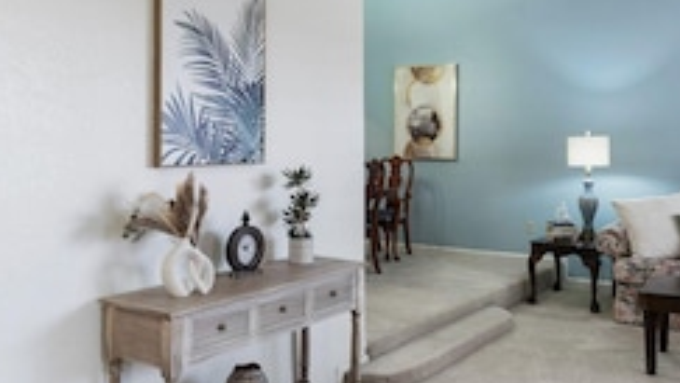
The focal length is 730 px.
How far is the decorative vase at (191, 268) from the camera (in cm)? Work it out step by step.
Edges: (184, 238), (184, 298)
Real size ≈ 21.4 cm
Size in the image = 298 - 238 = 60 px
Distance from the camera = focal length · real size / size in the image = 730 · 21.4 / 60 = 260.4 cm
